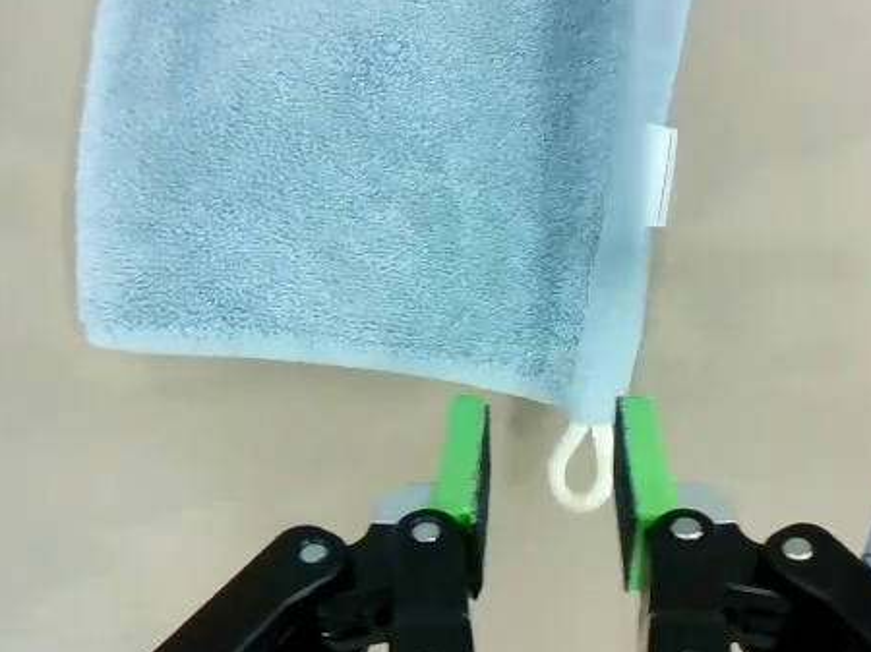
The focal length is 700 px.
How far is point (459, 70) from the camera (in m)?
0.196
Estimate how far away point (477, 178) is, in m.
0.204
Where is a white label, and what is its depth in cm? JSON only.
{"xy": [662, 140], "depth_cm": 21.2}
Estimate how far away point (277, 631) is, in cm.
8.8
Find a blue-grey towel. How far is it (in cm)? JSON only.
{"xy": [391, 16], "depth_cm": 18.9}
